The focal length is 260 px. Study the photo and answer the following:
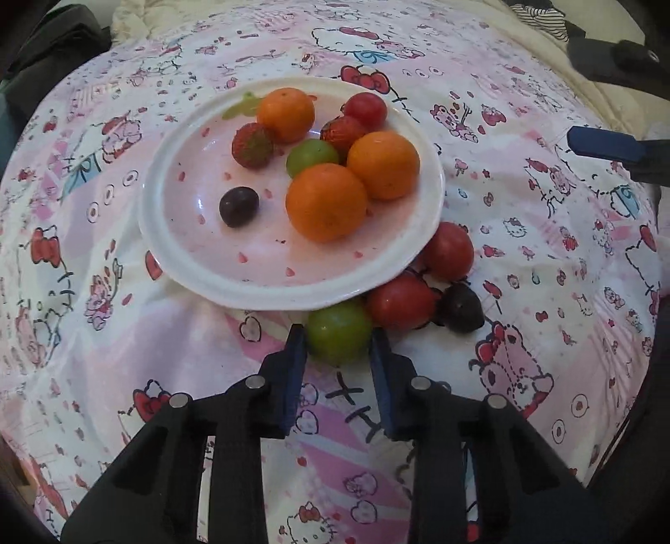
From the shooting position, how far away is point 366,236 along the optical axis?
14.9 cm

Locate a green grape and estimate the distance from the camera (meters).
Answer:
(338,337), 0.108 meters

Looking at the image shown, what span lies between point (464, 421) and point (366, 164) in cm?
12.8

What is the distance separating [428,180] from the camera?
0.151m

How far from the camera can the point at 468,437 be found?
61mm

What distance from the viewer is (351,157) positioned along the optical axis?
0.453ft

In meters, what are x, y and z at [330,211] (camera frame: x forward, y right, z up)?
(0.125, -0.003, 0.028)

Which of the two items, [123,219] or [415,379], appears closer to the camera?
[415,379]

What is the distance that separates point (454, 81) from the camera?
0.685ft

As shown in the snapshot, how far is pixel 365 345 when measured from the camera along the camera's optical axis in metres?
0.114

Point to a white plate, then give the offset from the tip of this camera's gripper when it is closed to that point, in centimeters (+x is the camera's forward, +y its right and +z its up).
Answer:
(268, 288), offset (-1.2, -3.2, 2.5)

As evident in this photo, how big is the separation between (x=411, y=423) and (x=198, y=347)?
0.332 ft

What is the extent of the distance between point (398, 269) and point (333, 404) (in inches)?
2.88

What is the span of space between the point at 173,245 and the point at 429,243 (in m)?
0.139

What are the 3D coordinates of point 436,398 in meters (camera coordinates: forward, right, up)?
(0.068, 0.031, -0.040)

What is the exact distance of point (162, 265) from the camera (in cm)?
10.8

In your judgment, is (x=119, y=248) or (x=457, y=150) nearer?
(x=119, y=248)

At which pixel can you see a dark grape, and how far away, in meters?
(460, 307), 0.118 meters

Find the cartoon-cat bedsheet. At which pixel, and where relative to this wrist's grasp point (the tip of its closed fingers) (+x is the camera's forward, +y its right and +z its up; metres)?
[523, 176], offset (0.030, 0.152, 0.110)

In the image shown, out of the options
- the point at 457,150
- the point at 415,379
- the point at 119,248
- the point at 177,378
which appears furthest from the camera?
the point at 457,150

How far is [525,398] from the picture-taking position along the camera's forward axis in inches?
4.11
